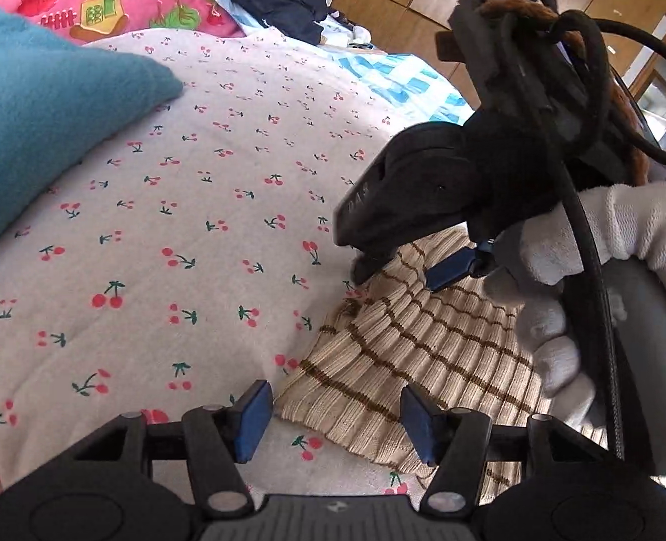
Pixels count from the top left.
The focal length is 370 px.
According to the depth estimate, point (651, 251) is 3.2 inches from the camera.
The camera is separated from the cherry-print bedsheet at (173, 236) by 7.3 inches.
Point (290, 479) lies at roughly 5.1 inches from the camera.
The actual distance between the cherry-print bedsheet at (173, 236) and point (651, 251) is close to 8.1 inches.
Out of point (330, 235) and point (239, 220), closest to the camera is point (239, 220).
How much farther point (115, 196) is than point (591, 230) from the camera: 3.8 inches.
